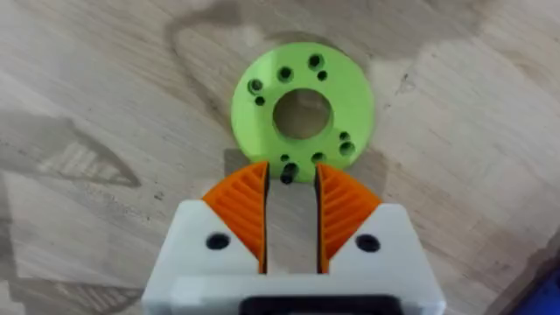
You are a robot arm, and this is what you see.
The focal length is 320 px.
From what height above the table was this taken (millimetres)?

The camera is 212 millimeters above the table.

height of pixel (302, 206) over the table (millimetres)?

Relative to the table, the height of pixel (302, 206) is 0 millimeters.

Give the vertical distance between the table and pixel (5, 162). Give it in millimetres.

Measured up from the table, pixel (5, 162) is at 0 millimeters.

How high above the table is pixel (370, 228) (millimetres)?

Measured up from the table, pixel (370, 228) is at 129 millimeters.

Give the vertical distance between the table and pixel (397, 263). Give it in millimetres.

Relative to the table, the height of pixel (397, 263) is 143 millimeters.

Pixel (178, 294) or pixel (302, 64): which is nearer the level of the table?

Of pixel (178, 294) and pixel (302, 64), pixel (302, 64) is lower.

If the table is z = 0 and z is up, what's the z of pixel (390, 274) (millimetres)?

Measured up from the table, pixel (390, 274) is at 147 millimeters.

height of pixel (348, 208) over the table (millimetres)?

Relative to the table, the height of pixel (348, 208) is 116 millimeters.

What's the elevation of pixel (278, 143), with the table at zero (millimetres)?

Measured up from the table, pixel (278, 143) is at 18 millimeters.

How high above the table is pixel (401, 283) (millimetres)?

Pixel (401, 283) is 149 millimeters above the table.

